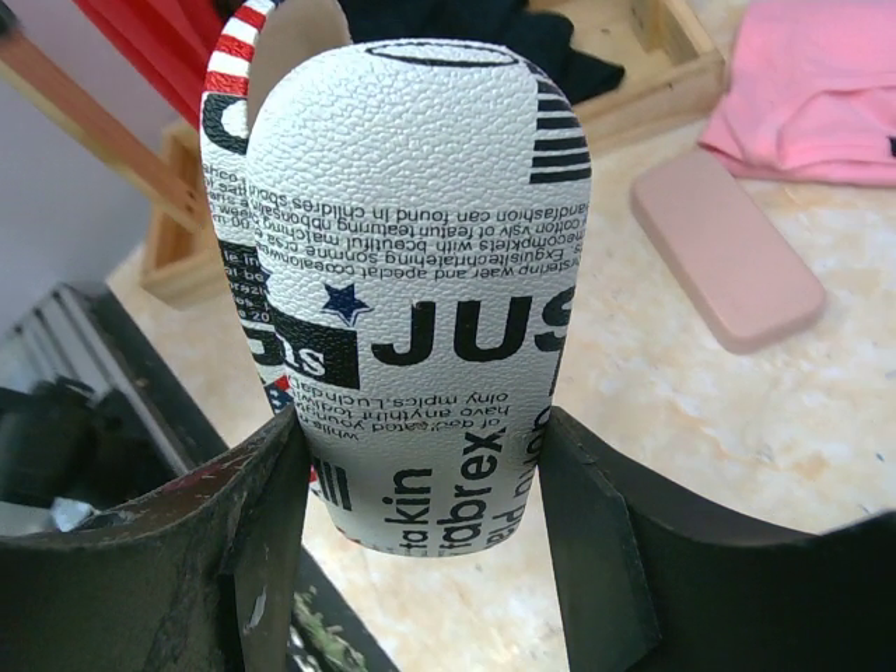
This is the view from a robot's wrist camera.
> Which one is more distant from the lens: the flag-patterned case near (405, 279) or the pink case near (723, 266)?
the pink case
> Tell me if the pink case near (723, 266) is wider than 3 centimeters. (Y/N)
Y
